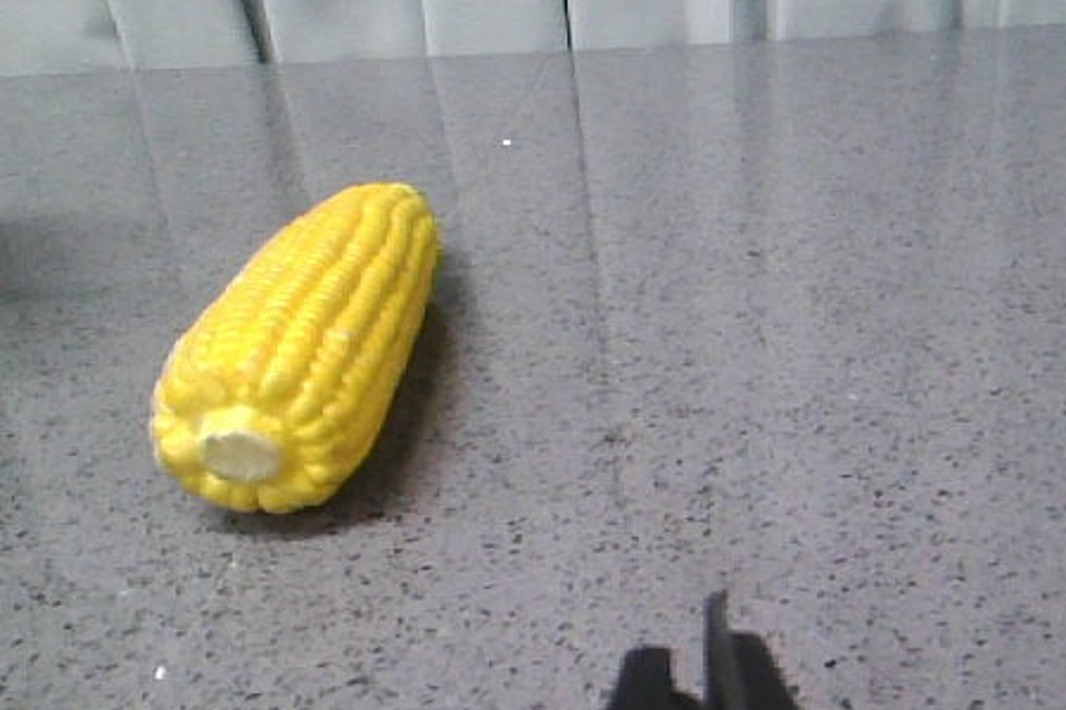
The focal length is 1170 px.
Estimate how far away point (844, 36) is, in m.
0.729
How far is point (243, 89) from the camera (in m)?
0.695
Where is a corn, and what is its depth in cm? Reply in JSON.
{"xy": [269, 402], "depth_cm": 26.3}
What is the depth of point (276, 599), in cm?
25.9
